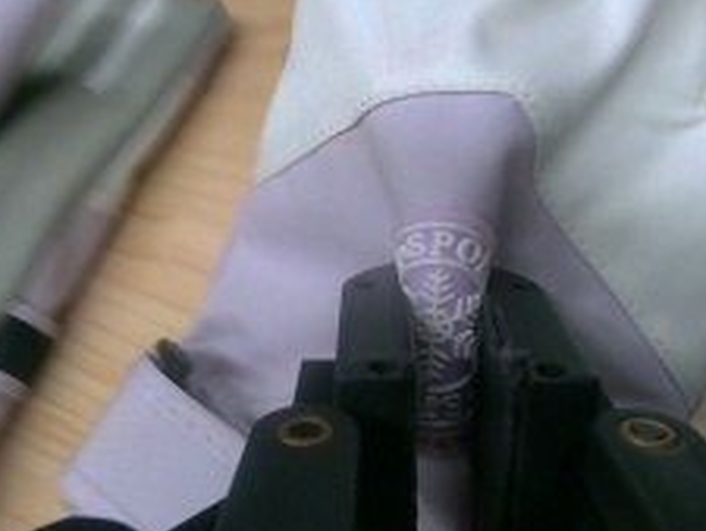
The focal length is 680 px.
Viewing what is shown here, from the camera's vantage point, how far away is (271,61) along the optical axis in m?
0.263

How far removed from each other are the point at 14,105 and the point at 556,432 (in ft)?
0.755

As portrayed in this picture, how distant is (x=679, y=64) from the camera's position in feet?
0.374

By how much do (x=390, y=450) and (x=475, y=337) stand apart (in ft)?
0.080

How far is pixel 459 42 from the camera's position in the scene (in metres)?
0.096

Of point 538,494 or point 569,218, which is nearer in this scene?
point 538,494

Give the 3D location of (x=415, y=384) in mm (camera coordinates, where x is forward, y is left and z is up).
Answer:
(84, -8, -15)

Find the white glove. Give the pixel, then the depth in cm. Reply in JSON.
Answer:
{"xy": [585, 92], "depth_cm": 10.5}

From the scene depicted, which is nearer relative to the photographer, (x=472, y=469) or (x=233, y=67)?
(x=472, y=469)

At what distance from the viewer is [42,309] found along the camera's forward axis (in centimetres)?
20.5

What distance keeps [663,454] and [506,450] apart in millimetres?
17

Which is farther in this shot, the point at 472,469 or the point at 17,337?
the point at 17,337

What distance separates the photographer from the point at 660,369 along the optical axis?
0.369ft

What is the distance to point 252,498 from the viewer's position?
2.35 inches

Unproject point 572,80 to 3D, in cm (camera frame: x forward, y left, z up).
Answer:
(10.2, -3.3, 2.8)

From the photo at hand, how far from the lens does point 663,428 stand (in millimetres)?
69

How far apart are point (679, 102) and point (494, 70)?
40 millimetres

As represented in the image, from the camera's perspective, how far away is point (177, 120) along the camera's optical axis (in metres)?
0.259
